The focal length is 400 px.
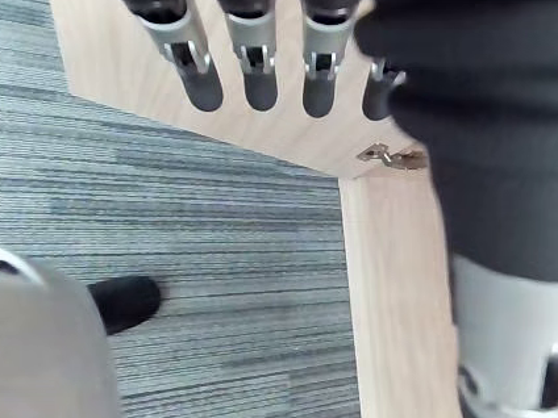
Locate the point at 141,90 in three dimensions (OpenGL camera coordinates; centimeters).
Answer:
(-16.1, 14.1, -48.0)

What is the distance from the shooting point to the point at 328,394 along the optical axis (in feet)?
2.050

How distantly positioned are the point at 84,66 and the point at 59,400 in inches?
15.27

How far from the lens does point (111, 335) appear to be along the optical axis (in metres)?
0.547

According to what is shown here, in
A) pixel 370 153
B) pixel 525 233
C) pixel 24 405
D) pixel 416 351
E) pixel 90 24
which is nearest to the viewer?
pixel 525 233

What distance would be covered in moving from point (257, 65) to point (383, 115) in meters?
0.056

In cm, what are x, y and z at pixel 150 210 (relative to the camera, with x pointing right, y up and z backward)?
(-18.3, -0.1, -59.3)

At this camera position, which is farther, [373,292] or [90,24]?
[373,292]

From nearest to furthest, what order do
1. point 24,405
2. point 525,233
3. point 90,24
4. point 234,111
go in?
point 525,233 < point 24,405 < point 90,24 < point 234,111

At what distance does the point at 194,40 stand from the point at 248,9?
2.6 centimetres

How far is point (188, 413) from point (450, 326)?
16.82 inches

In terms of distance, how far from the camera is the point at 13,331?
162 millimetres

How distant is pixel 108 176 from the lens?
0.586m

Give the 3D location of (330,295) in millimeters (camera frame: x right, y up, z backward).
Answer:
(87, -141, -660)

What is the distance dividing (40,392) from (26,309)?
3.2 cm

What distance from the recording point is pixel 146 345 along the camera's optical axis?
1.828 ft

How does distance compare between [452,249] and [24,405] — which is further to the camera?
[24,405]

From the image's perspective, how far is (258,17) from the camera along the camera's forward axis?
0.422 ft

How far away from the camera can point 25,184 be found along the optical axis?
55.2 cm

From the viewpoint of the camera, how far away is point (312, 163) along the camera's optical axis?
61.9 cm

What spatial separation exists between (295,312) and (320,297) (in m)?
0.049

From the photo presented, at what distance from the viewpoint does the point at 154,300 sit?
563mm

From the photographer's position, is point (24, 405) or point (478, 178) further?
point (24, 405)
